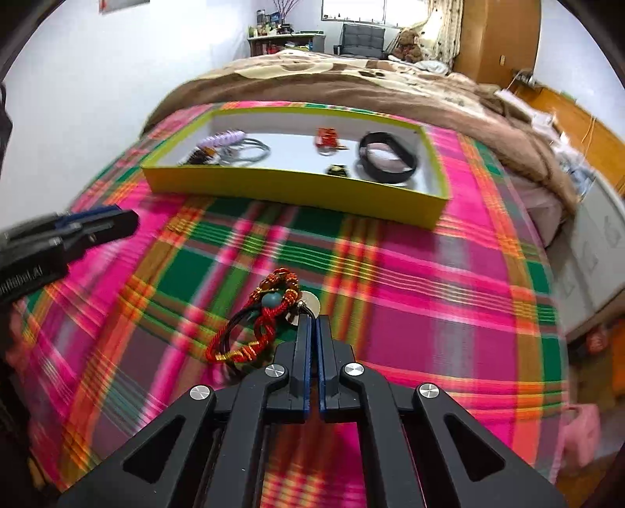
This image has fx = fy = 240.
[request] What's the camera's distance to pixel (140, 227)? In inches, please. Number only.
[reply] 6.9
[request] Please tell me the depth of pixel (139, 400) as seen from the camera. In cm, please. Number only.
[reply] 9.6
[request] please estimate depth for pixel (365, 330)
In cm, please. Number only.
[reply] 12.8
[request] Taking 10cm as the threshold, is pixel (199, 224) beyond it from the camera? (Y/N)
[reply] Y
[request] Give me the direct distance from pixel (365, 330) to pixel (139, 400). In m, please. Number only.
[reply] 0.141
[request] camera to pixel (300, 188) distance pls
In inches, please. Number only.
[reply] 6.8
